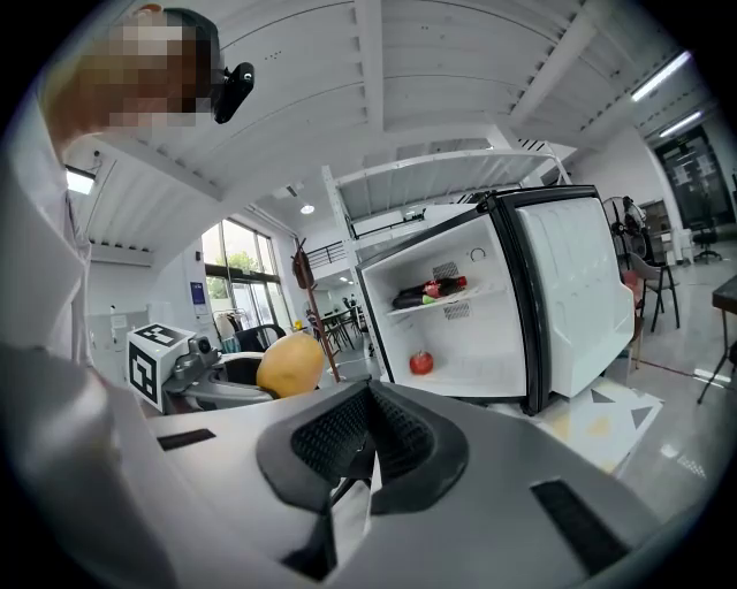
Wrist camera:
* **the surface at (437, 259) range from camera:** 58 cm
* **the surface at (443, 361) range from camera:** 59 cm
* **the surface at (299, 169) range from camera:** 150 cm
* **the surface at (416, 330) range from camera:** 67 cm
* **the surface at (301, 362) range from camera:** 15 cm
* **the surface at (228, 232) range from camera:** 384 cm
